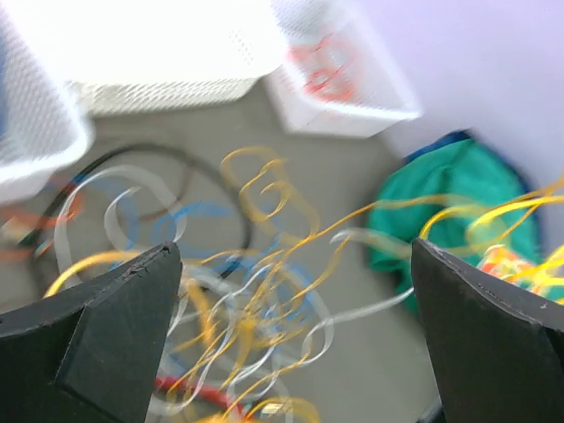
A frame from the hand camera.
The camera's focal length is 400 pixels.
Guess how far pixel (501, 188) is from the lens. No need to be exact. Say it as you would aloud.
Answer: Fifty-five centimetres
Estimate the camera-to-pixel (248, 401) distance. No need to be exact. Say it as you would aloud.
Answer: Forty-one centimetres
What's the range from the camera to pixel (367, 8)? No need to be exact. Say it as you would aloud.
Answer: Eighty centimetres
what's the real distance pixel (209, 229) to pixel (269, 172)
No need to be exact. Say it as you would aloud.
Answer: Fifteen centimetres
